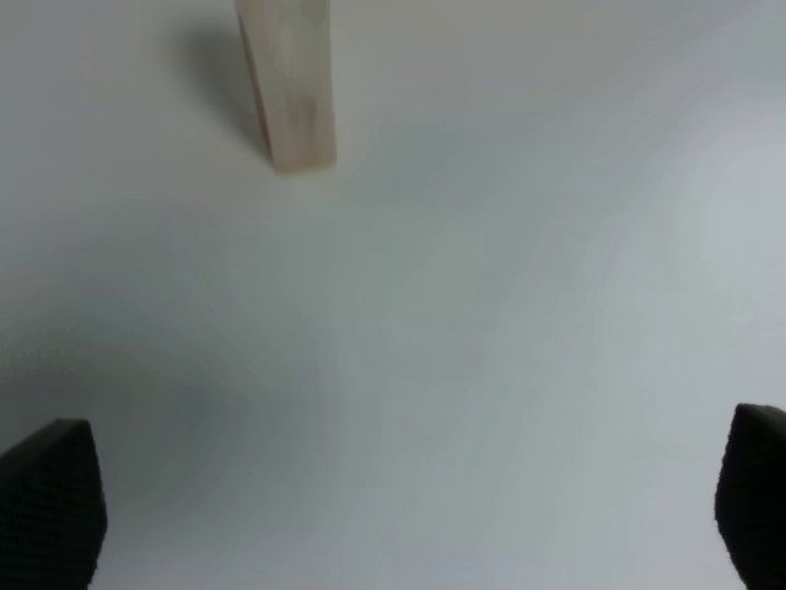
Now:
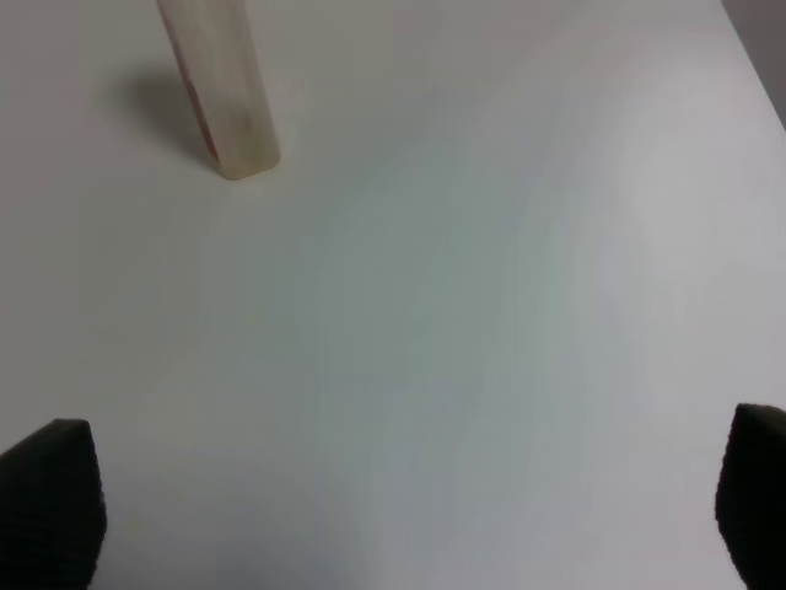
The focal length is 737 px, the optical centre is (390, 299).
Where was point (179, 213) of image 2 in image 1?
[223, 203]
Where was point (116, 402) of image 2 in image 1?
[132, 415]
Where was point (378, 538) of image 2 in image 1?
out of view
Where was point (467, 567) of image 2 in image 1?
out of view
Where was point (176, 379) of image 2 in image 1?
[195, 400]
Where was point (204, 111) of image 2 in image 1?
[266, 116]
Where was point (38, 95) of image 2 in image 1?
[90, 26]
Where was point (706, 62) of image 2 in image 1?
out of view
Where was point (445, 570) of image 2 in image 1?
out of view
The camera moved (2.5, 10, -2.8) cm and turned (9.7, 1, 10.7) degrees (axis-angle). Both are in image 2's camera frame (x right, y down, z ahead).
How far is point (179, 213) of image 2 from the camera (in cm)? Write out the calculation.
In image 1: (223, 203)
Lens distortion: small
Corrected for the turn = (223, 203) rotated by (-9.7, -1, -10.7) degrees = (207, 361)
Parallax in y = 361 - 213 = 148 px
Pixels from centre = 361 - 299 = 62 px
Depth = (focal length × move down - pixels from centre × move ahead) / parallax = (737 × 10 - 62 × (-2.8)) / 148 = (7370 - (-173.6)) / 148 = 7543.6 / 148 = 51.0 cm
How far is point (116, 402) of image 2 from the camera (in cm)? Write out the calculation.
In image 1: (132, 415)
Lens distortion: small
Corrected for the turn = (132, 415) rotated by (-9.7, -1, -10.7) degrees = (144, 599)
Parallax in y = 599 - 402 = 197 px
Pixels from centre = 599 - 299 = 300 px
Depth = (focal length × move down - pixels from centre × move ahead) / parallax = (737 × 10 - 300 × (-2.8)) / 197 = (7370 - (-840)) / 197 = 8210 / 197 = 41.7 cm
